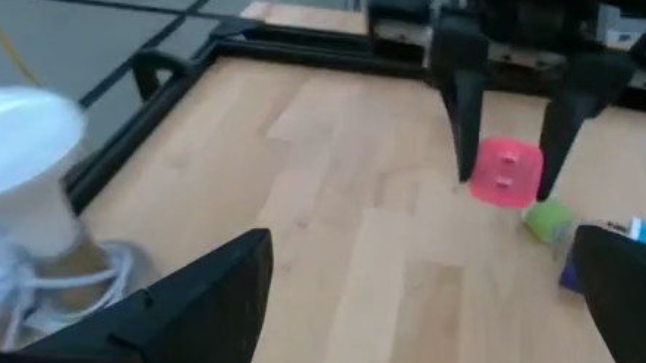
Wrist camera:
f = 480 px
Which one is closer to the lens, pixel <615, 132> or pixel <554, 236>, in this image? -> Pixel <554, 236>.
I want to know how far pixel <343, 240> is from pixel <523, 261>. -> 15.7 cm.
Which is farther away in this picture, pixel <40, 122> or pixel <440, 321>? -> Pixel <440, 321>.
Looking at this photo, would you say pixel <419, 195> is nearer to the camera than pixel <523, 261>? Write 1 for yes and 0 for no. -> 0
